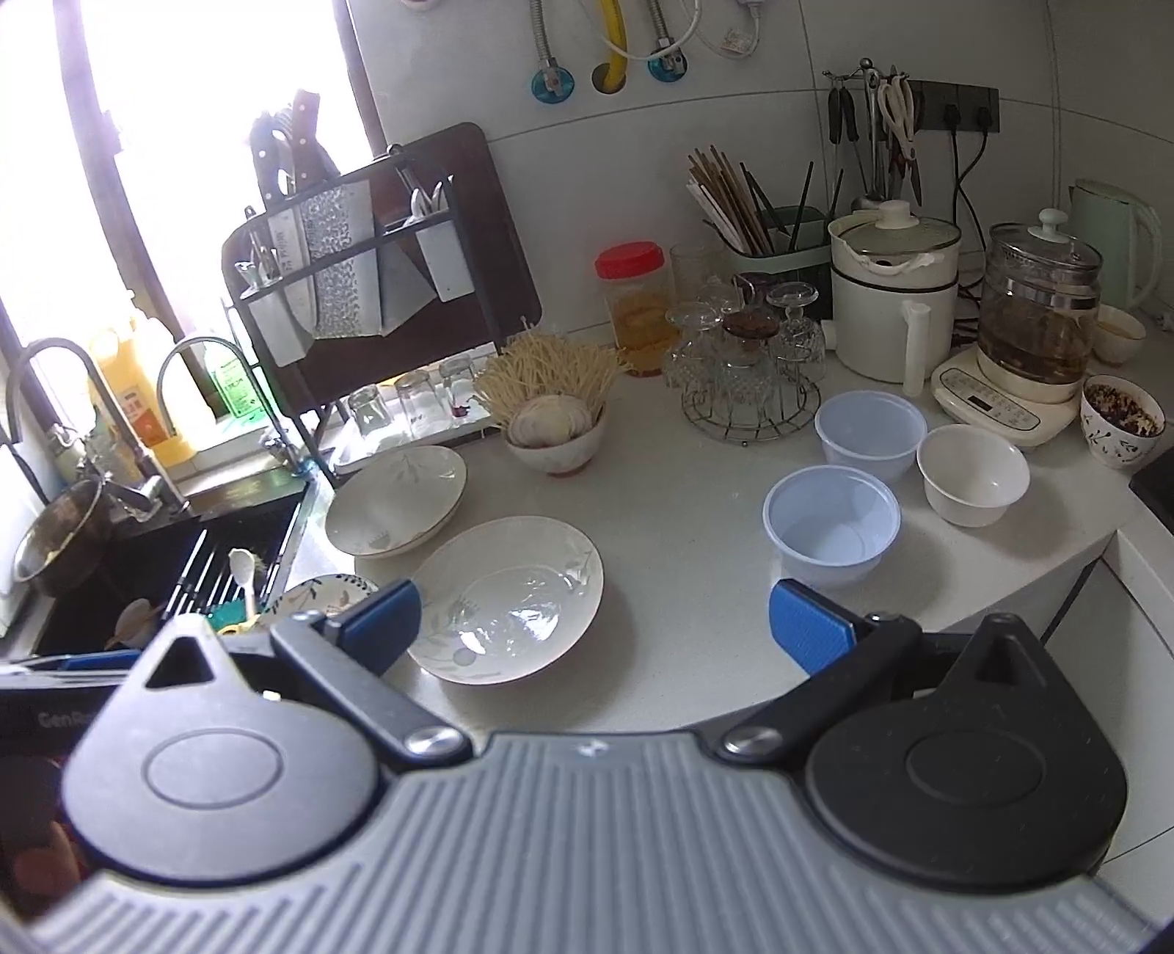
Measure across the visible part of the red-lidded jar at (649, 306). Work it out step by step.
Actual size ≈ 8.6 cm
Edge pixels: (610, 317), (671, 300)
Apparent size = √((671 - 610)² + (317 - 300)²) = 63 px
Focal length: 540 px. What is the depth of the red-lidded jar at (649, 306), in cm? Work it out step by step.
Depth = focal length × actual size / apparent size = 540 × 8.6 / 63 = 73.7 cm
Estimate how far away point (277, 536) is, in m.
0.732
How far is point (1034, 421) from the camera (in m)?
0.447
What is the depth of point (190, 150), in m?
0.620
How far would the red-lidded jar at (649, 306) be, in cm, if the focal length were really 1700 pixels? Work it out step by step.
Depth = focal length × actual size / apparent size = 1700 × 8.6 / 63 = 232.1 cm
